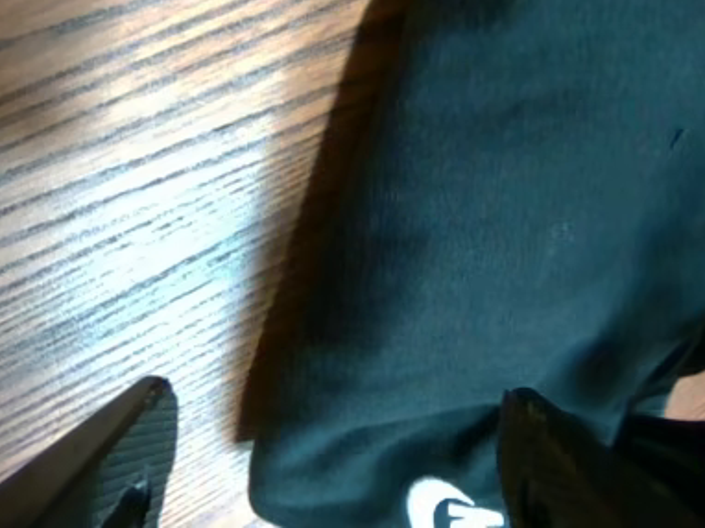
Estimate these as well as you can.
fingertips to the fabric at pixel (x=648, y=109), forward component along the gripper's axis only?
0.069 metres
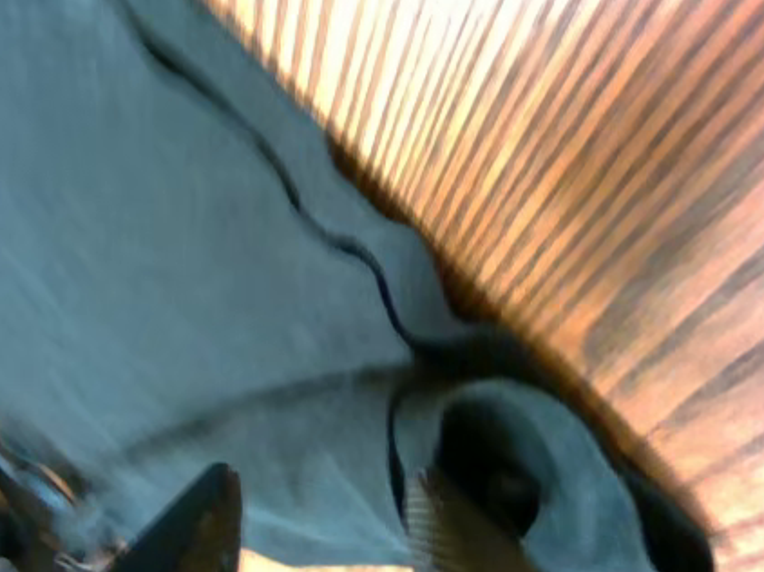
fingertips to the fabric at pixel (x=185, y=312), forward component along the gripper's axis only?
0.093 metres
